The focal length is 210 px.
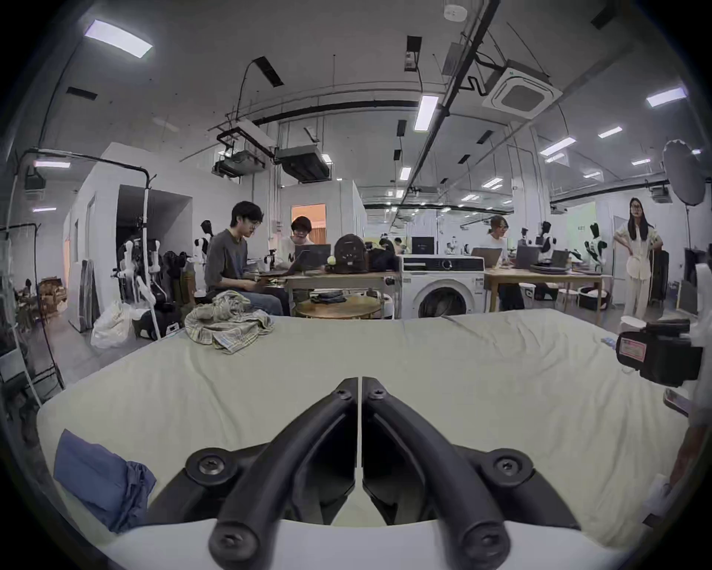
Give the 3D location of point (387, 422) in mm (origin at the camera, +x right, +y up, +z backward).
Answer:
(13, -55, -73)

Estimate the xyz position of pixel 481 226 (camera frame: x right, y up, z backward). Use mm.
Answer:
(4844, 2307, -7085)

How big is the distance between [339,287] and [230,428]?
4.094 ft

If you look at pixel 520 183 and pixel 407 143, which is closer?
pixel 520 183

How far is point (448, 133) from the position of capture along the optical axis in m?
5.344

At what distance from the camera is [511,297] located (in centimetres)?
181.4

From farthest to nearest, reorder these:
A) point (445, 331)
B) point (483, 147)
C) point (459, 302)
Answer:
1. point (483, 147)
2. point (459, 302)
3. point (445, 331)

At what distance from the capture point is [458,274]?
1274mm

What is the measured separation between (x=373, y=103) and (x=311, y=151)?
2.050 m

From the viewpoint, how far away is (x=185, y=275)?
136.76 inches

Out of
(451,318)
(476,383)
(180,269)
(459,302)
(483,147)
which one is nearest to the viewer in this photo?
(476,383)

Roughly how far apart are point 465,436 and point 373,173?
8004 millimetres

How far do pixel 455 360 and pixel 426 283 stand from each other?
2.701 ft

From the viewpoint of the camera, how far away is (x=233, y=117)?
10.558 feet

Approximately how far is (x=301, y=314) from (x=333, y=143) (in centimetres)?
634.1

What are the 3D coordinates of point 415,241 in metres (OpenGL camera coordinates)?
(2.136, 1.573, -7.282)

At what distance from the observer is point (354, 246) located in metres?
1.398

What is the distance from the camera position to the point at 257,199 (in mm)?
5348

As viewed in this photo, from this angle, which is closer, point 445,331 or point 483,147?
point 445,331

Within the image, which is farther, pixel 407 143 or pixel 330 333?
pixel 407 143

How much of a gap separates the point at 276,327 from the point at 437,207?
26.013 ft

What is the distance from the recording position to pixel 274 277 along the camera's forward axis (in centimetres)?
140.2

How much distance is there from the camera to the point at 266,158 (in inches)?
200.00
